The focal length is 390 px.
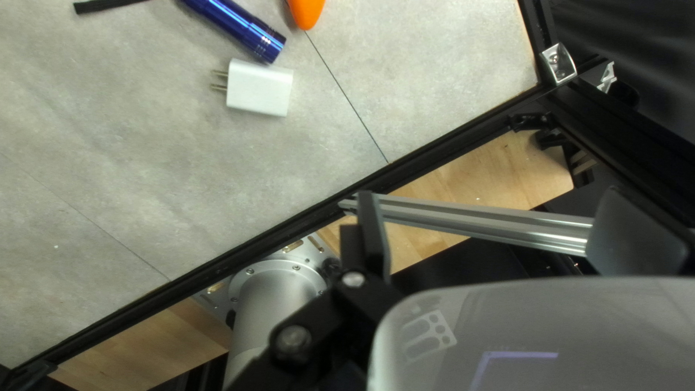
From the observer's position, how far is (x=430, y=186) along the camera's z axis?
425 millimetres

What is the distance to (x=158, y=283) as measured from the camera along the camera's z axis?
0.477 meters

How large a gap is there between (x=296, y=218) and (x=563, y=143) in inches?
11.33

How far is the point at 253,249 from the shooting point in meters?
0.449

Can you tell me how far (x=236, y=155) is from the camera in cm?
38.7

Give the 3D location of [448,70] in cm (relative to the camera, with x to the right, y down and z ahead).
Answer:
(9.4, -11.6, 35.4)

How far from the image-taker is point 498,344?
7.0 centimetres

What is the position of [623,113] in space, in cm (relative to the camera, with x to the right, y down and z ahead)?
(21.1, -6.4, 29.6)

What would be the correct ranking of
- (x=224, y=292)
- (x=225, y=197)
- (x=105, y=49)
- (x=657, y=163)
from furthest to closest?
(x=224, y=292)
(x=225, y=197)
(x=105, y=49)
(x=657, y=163)

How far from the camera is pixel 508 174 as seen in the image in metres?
0.427

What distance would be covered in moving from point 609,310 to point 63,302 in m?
0.583

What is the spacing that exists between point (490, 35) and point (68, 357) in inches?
25.04

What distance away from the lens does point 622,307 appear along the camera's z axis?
0.076 metres

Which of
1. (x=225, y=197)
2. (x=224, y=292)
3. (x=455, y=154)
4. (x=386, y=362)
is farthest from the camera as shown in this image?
(x=224, y=292)

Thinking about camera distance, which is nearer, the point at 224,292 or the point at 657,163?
the point at 657,163

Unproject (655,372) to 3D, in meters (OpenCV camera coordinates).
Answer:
(0.051, 0.029, 0.064)

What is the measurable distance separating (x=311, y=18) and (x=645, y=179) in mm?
258

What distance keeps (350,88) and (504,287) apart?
0.987ft

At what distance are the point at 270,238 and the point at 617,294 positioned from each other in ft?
1.258

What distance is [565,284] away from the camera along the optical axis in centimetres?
8.2

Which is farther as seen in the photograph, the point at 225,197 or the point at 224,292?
the point at 224,292

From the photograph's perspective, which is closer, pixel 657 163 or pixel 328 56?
pixel 657 163

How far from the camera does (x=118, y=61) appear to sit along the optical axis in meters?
0.329
